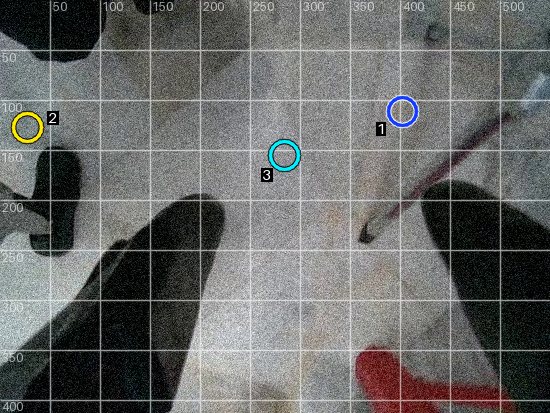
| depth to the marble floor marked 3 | 25.5 inches |
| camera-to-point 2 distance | 24.2 inches |
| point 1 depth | 25.8 inches |
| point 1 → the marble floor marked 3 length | 9.4 inches |
